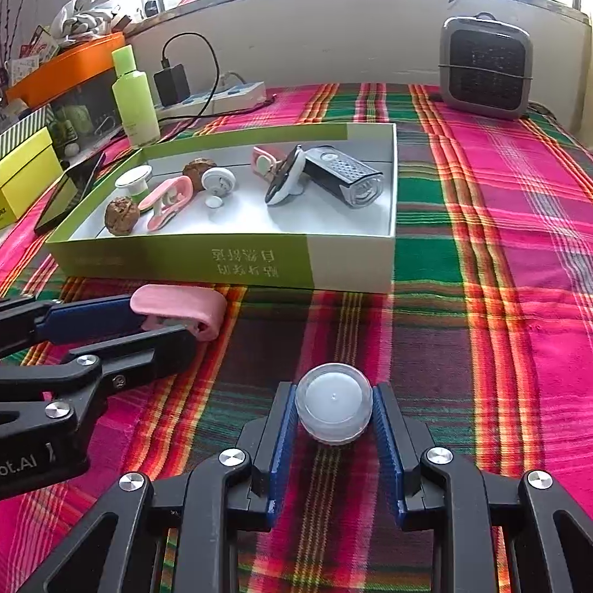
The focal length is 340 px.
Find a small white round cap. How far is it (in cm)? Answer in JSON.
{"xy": [334, 409], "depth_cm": 11.1}
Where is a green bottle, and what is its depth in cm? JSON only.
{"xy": [135, 99], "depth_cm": 32.1}
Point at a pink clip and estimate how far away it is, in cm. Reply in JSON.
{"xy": [181, 306], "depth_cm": 14.6}
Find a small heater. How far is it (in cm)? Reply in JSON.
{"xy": [486, 69], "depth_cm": 29.4}
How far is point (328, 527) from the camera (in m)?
0.099
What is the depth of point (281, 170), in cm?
21.4
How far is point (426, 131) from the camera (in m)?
0.303
